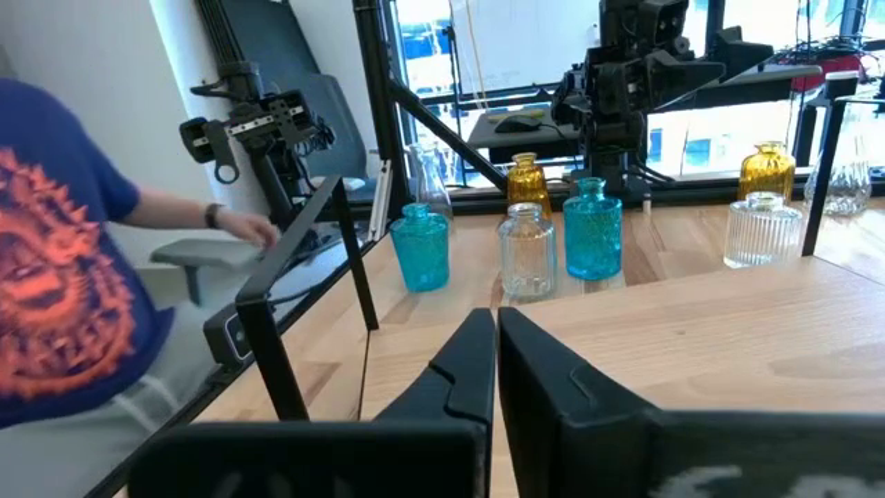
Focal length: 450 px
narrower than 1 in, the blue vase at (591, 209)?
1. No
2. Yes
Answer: 1
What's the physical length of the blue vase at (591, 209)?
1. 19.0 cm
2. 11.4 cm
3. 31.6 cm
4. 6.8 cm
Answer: 2
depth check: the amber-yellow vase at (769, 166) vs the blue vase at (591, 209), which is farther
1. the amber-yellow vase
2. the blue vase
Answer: 1
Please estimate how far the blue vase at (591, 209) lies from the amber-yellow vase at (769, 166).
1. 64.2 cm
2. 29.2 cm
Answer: 2
